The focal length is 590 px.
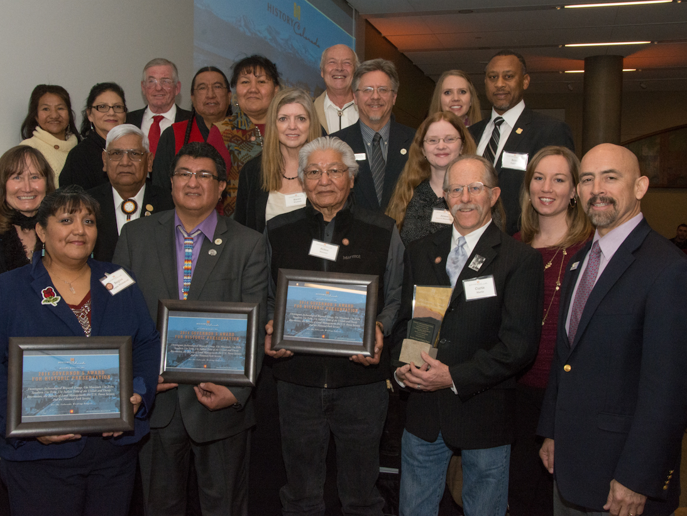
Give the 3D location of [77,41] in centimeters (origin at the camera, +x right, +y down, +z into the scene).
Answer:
(-205, -167, 447)

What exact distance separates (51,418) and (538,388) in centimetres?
209

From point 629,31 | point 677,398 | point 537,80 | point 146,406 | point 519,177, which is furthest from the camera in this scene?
point 537,80

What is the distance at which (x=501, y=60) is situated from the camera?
427cm

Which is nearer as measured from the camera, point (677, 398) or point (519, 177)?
point (677, 398)

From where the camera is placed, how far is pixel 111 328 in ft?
7.84

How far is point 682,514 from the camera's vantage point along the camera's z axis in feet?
11.0

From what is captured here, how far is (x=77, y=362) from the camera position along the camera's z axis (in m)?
2.17

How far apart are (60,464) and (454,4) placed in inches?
366

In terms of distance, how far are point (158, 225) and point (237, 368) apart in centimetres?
82

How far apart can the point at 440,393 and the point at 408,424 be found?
9.0 inches

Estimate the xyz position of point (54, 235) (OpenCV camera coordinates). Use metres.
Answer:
(-1.17, -0.09, 2.36)

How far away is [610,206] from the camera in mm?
2260

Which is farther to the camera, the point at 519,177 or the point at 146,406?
the point at 519,177

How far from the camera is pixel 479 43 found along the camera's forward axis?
11.9m

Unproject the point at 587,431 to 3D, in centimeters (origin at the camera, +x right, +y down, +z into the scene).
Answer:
(90, 64, 218)

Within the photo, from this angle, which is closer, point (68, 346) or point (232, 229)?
point (68, 346)

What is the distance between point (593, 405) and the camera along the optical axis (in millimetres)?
2172

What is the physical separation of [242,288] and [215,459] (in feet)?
2.61

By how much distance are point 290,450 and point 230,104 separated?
3.24m

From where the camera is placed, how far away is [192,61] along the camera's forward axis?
586 cm

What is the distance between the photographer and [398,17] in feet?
33.9

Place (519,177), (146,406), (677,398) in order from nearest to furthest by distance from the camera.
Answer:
(677,398)
(146,406)
(519,177)
